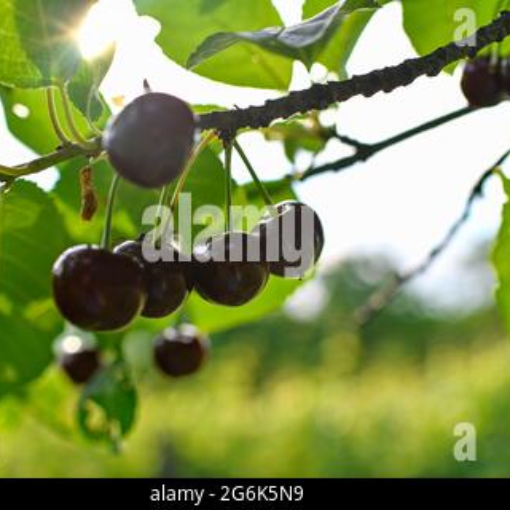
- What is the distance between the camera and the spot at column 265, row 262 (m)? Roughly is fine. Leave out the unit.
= 0.32
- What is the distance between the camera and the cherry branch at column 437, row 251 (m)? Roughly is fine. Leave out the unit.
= 0.43
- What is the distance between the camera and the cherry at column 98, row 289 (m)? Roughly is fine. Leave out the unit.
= 0.30
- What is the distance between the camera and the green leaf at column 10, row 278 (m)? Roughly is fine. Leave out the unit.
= 0.40
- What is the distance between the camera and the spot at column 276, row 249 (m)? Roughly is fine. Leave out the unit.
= 0.32
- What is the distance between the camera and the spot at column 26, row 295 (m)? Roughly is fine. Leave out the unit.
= 0.41
